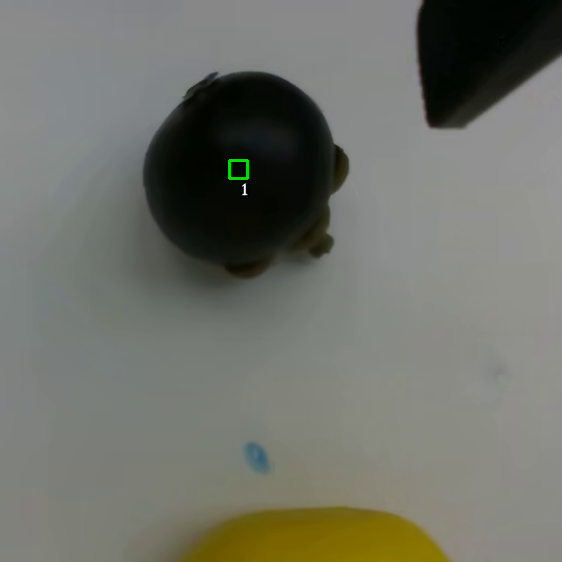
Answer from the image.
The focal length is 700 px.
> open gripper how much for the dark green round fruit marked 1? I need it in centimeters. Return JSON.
{"estimate_cm": 5.8}
